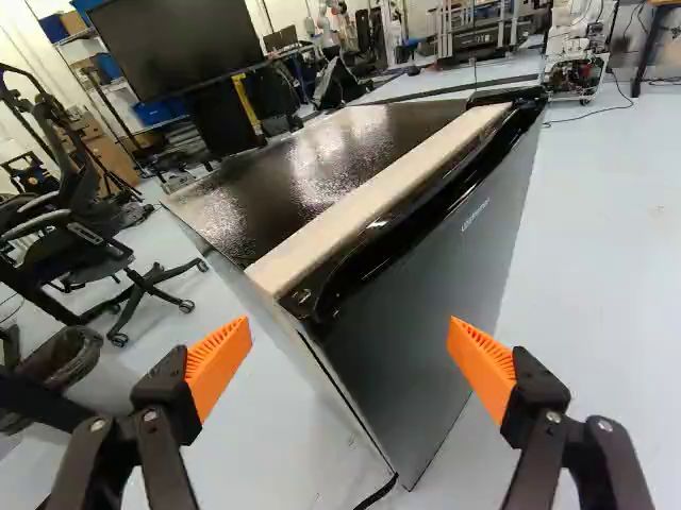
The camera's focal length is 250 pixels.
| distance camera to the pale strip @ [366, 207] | 23.7 centimeters |
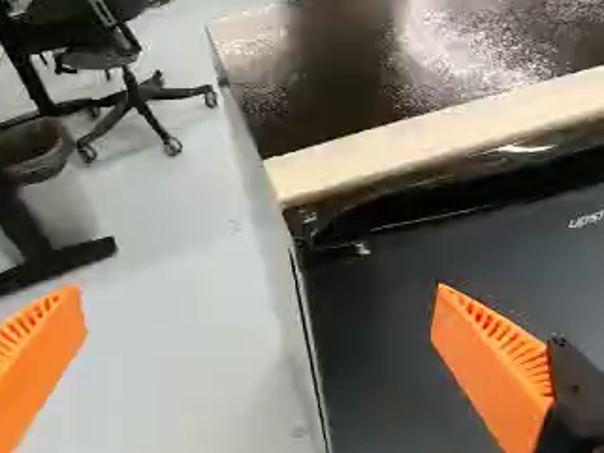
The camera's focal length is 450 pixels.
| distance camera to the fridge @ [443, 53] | 41.9 centimeters |
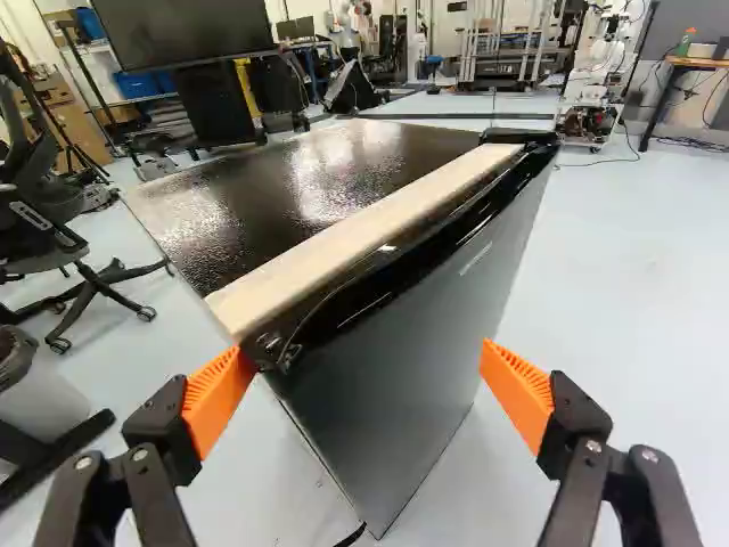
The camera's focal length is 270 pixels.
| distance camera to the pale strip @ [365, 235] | 23.0 centimeters |
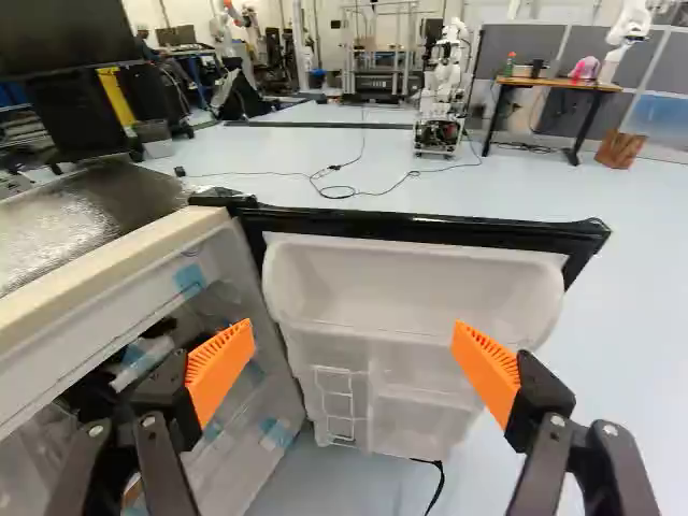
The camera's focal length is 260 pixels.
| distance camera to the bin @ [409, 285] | 36.6 centimeters |
